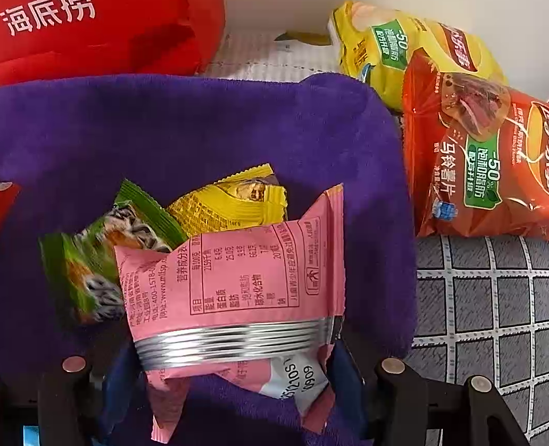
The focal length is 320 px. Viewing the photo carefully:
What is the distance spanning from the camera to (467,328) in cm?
16.1

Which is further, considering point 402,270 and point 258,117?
point 258,117

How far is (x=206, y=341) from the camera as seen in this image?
0.076 meters

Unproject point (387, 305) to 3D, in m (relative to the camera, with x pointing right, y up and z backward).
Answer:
(0.050, -0.035, -0.129)

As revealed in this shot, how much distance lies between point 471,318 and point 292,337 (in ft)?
0.482

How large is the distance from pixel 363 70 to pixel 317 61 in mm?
77

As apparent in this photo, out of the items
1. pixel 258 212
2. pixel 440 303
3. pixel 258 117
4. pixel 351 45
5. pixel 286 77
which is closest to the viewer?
pixel 258 212

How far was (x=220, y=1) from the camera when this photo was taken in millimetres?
239

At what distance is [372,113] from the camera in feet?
0.572

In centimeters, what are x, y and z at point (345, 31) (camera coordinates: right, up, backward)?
(6.2, 15.4, -22.1)

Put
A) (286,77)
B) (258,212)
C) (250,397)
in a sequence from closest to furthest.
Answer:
(258,212)
(250,397)
(286,77)

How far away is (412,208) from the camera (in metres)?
0.168

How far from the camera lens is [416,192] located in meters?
0.167

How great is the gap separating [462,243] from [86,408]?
0.213m

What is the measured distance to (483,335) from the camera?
6.29 inches

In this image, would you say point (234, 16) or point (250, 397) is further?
point (234, 16)

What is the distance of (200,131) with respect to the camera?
0.196 meters

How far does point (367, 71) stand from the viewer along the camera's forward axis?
0.193 meters

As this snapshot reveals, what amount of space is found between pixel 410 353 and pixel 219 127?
0.582 ft

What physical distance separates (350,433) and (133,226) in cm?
13.5

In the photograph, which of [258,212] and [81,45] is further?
[81,45]

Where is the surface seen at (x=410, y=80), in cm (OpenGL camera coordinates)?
(9.4, 9.4, -18.4)

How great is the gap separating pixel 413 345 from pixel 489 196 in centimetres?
9.9
